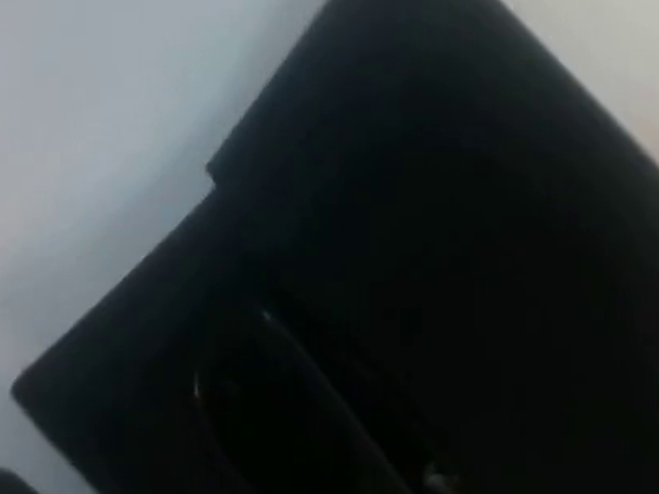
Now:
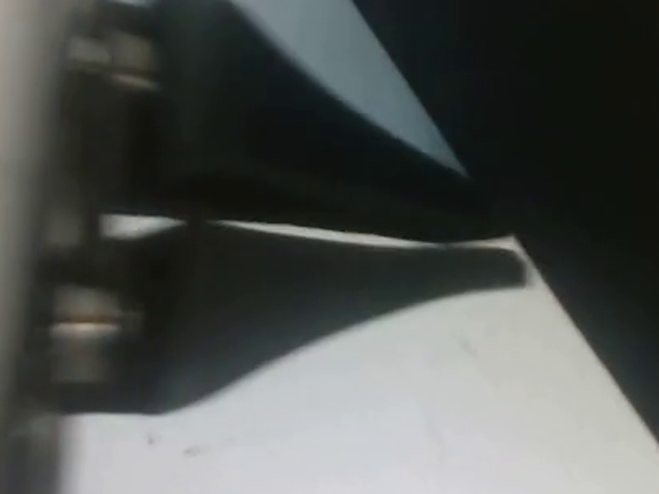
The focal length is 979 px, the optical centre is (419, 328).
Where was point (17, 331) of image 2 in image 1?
out of view
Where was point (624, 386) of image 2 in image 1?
out of view
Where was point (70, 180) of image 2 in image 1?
out of view
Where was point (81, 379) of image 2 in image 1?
out of view
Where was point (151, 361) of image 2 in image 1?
out of view
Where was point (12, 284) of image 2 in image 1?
out of view
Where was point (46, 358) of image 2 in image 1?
out of view
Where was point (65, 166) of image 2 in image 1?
out of view
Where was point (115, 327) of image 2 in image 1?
out of view
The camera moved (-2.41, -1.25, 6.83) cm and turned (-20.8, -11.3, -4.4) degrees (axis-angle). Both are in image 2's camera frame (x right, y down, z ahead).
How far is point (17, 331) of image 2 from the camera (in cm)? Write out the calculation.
Match in image 1: out of view, so can't triangulate
Estimated depth ≈ 12.1 cm
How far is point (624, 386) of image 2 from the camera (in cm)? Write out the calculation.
Match in image 1: out of view, so can't triangulate
Estimated depth ≈ 18.8 cm
